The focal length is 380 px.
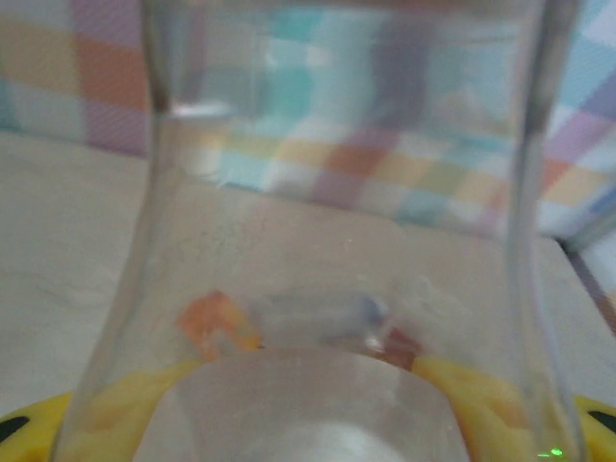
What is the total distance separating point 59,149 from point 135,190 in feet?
0.42

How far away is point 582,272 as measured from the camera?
2.541 feet

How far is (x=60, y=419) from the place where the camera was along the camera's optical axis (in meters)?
0.06

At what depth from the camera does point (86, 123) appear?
54.2 cm

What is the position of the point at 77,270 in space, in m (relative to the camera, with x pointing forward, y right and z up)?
(0.440, -0.264, -0.045)

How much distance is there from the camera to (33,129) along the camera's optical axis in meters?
0.54

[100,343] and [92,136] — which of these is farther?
[92,136]

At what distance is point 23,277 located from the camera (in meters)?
0.42

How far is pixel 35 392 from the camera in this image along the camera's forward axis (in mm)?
352

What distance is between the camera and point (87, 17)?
438mm

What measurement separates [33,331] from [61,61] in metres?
0.33

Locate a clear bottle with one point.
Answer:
(337,221)

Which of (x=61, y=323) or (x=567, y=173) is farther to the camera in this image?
(x=567, y=173)

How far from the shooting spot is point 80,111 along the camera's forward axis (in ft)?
1.73

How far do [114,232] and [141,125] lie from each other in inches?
6.62

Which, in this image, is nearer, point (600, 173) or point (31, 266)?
point (31, 266)

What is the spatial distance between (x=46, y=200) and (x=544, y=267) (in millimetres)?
837

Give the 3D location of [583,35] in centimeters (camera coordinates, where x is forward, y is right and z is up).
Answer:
(48.4, 36.4, 25.5)
